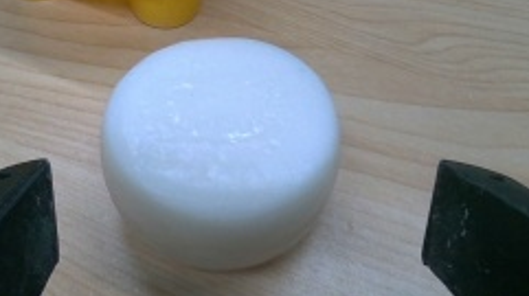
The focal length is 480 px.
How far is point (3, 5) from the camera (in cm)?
20.8
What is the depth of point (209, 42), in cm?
14.0
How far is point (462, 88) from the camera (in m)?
0.175
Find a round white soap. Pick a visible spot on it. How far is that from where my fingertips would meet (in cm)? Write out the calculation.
Where the fingertips would meet: at (238, 196), depth ≈ 11.2 cm
Round white soap: at (220, 132), depth ≈ 12.1 cm
Ahead = object depth − fingertip depth = 12.1 − 11.2 = 0.9 cm
Right of the fingertips ≈ -0.4 cm
Down from the fingertips ≈ -1.6 cm
Total distance = √(ahead² + right² + down²) = √(0.9² + (-0.4)² + (-1.6)²) = 1.9 cm
